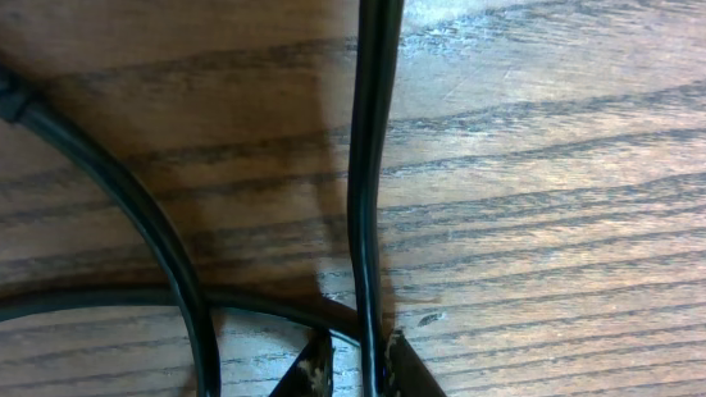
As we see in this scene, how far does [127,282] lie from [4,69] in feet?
0.14

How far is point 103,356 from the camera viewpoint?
0.09m

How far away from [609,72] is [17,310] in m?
0.12

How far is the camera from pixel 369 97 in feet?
0.24

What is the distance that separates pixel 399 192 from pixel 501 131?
23 millimetres

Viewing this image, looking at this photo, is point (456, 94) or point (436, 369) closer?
point (456, 94)

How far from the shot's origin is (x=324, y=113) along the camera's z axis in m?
0.08

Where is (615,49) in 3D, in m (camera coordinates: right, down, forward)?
(0.050, -0.029, 0.078)

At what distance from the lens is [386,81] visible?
0.242ft

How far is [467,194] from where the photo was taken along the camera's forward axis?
0.282 ft

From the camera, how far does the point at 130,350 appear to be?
90 millimetres

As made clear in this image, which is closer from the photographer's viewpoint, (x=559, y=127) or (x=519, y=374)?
(x=559, y=127)

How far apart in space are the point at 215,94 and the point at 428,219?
0.05 meters

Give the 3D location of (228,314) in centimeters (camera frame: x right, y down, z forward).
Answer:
(-2.7, 2.5, 9.0)

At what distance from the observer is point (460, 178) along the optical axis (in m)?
0.08

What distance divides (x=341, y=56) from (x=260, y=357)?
68 mm

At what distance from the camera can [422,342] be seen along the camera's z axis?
9.9 cm

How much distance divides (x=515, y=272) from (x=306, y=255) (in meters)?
0.05

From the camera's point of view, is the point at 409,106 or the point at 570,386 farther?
the point at 570,386

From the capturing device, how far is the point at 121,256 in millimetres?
81

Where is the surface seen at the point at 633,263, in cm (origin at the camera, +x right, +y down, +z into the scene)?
(6.8, 1.6, 9.9)
